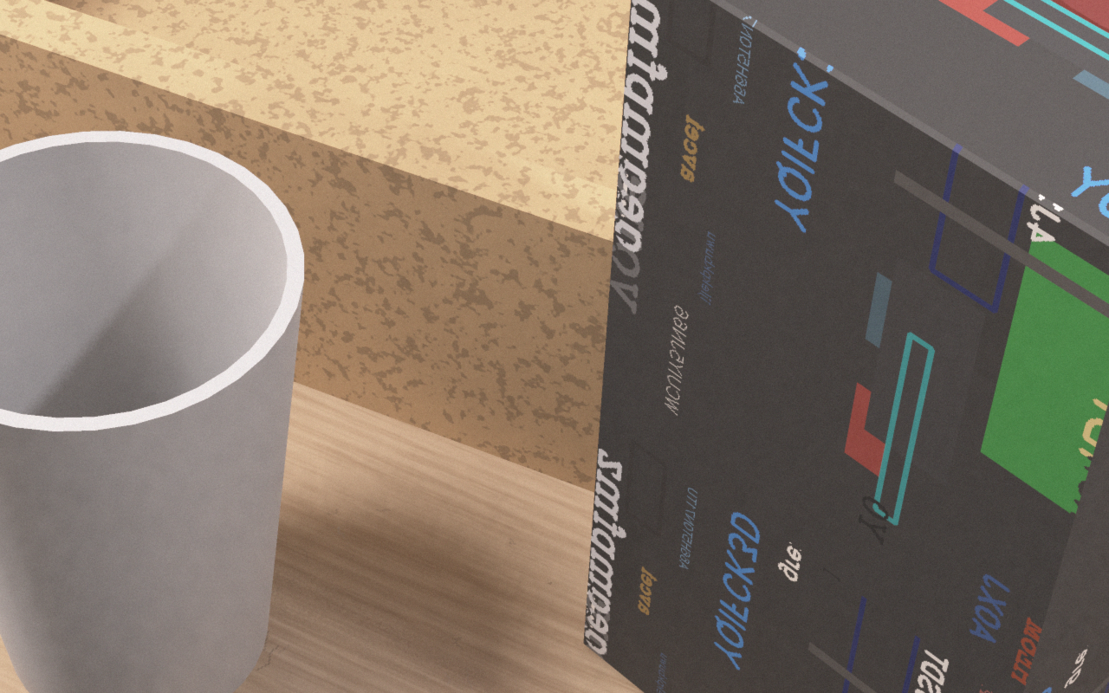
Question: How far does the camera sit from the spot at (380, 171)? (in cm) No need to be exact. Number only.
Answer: 49

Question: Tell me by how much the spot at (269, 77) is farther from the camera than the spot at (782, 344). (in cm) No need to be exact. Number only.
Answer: 11

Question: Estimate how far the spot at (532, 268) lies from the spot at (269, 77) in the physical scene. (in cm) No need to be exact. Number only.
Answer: 7

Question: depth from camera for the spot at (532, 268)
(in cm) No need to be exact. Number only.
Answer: 49

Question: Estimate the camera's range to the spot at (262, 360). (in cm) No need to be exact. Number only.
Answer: 42

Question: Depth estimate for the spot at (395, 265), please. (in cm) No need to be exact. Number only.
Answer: 51

